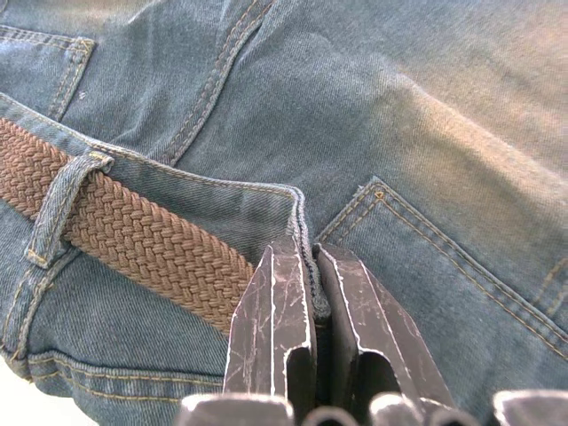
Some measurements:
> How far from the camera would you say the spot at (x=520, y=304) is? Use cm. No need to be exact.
About 11 centimetres.
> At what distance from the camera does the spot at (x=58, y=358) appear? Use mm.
Looks like 112 millimetres.
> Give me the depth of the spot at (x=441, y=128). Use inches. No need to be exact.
The camera is 5 inches from the spot at (x=441, y=128).
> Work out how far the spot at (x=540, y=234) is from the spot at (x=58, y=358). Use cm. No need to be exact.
It's about 16 centimetres.
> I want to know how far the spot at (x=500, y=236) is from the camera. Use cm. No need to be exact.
It's 12 centimetres away.
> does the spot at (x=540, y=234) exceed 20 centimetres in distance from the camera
nope
